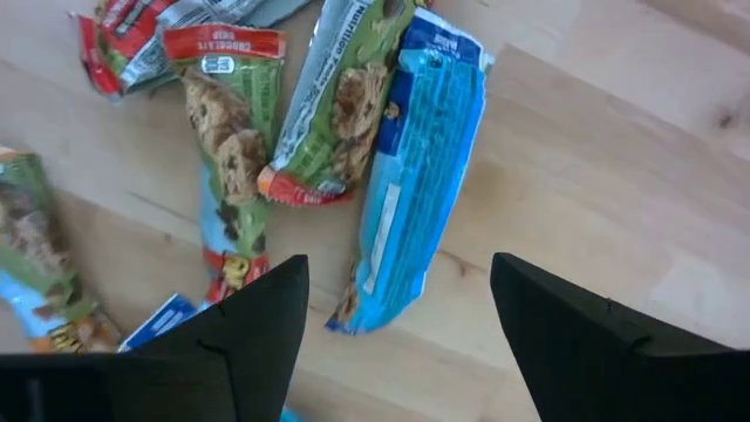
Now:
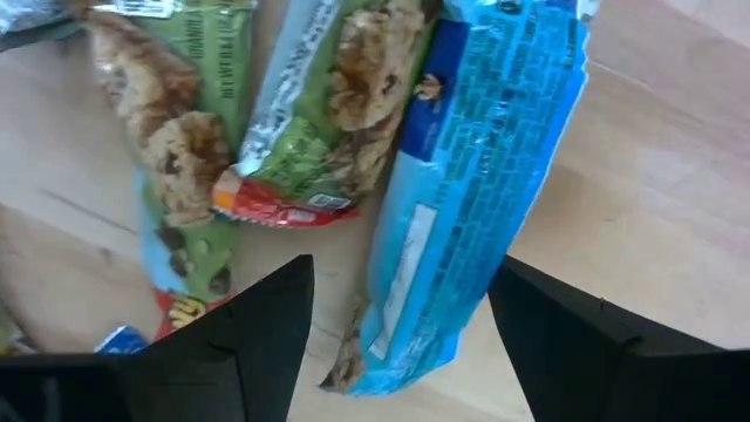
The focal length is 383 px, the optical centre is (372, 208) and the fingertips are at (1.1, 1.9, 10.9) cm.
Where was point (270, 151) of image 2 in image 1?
[294, 153]
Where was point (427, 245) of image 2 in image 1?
[396, 210]
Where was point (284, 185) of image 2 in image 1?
[303, 175]
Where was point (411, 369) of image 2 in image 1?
[392, 301]
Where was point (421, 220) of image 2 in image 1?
[391, 194]
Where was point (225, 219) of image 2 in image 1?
[263, 201]
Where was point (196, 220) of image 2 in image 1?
[245, 200]
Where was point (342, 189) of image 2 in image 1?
[341, 177]
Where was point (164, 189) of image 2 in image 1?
[226, 179]
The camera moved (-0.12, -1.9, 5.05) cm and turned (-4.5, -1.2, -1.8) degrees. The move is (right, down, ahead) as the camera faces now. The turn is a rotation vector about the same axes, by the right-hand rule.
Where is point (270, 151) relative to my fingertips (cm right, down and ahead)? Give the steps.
Match in image 1: (294, 153)
Lens distortion: small
Without the rotation = (294, 153) rotated by (4.5, 1.2, 1.8) degrees = (303, 120)
Shift in x = 303 − 270 = 33 px
Pixels from centre = 303 − 372 = -69 px
Depth = (focal length × move right − pixels from centre × move ahead) ÷ shift = (383 × (-0.12) − (-69) × 5.05) ÷ 33 = (-45.96 − (-348.45)) ÷ 33 = 302.49 ÷ 33 = 9.2 cm
Right of the camera = (x − centre x) × depth ÷ focal length = (270 − 372) × 9.2 ÷ 383 = -2.5 cm
Down from the camera = (y − centre y) × depth ÷ focal length = (151 − 208) × 9.2 ÷ 383 = -1.4 cm
Offset = (right, down, depth) − fingertips = (-2.5, -1.4, 9.2) − (1.1, 1.9, 10.9) = (-3.6, -3.3, -1.7) cm
Would closing now pinch that exact spot? no
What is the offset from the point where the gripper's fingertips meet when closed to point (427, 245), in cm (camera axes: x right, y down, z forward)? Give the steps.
Match in image 1: (396, 210)
Lens distortion: small
Without the rotation = (396, 210) rotated by (4.5, 1.2, 1.8) degrees = (405, 181)
Shift in y = 181 − 245 = -64 px
Pixels from centre = 181 − 208 = -27 px
Depth = (focal length × move down − pixels from centre × move ahead) ÷ shift = (383 × (-1.9) − (-27) × 5.05) ÷ (-64) = (-727.7 − (-136.35)) ÷ (-64) = -591.35 ÷ (-64) = 9.2 cm
Right of the camera = (x − centre x) × depth ÷ focal length = (427 − 372) × 9.2 ÷ 383 = 1.3 cm
Down from the camera = (y − centre y) × depth ÷ focal length = (245 − 208) × 9.2 ÷ 383 = 0.9 cm
Offset = (right, down, depth) − fingertips = (1.3, 0.9, 9.2) − (1.1, 1.9, 10.9) = (0.2, -1.0, -1.7) cm
Would closing now pinch that exact spot? maybe
